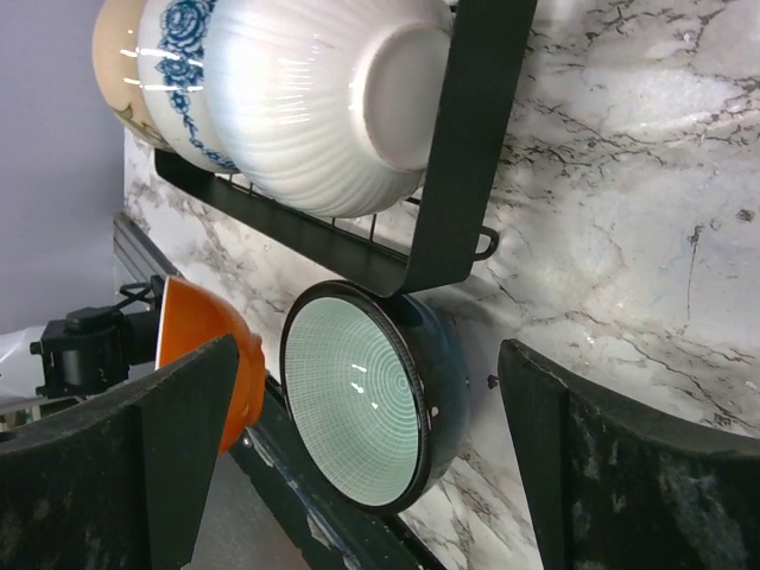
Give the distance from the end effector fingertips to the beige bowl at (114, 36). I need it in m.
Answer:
0.26
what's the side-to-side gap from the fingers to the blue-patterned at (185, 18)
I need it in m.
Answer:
left by 0.09
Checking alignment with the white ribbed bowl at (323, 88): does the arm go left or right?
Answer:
left
